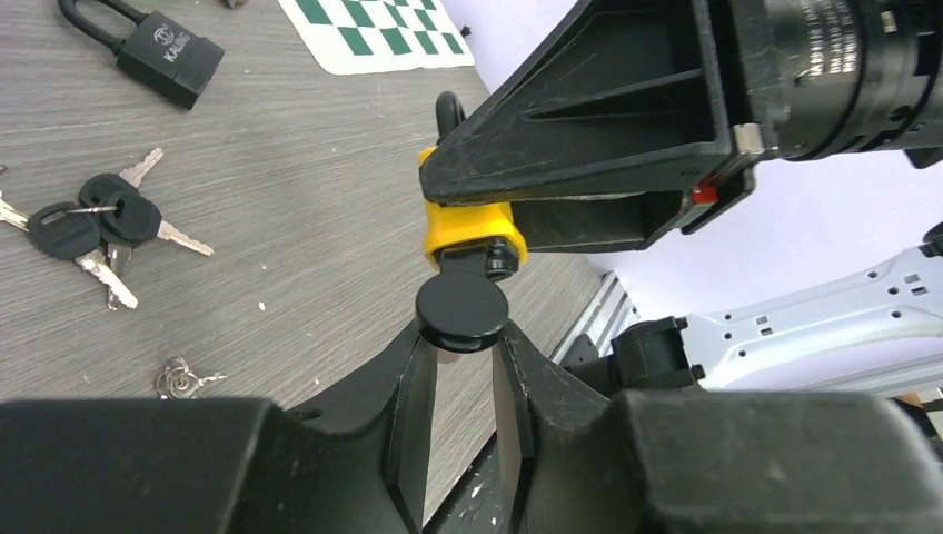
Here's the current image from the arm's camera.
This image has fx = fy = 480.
Q: What's the along-axis gap between the gripper tips and the thin key blade at pixel 92,264?
A: 8.3 centimetres.
Q: Euclidean distance, fingertips → the black padlock at pixel 168,58?
A: 29.9 centimetres.
Q: How far across, left or right, is the thin key blade at pixel 92,264 from the jaws?
A: 19.7 centimetres left.
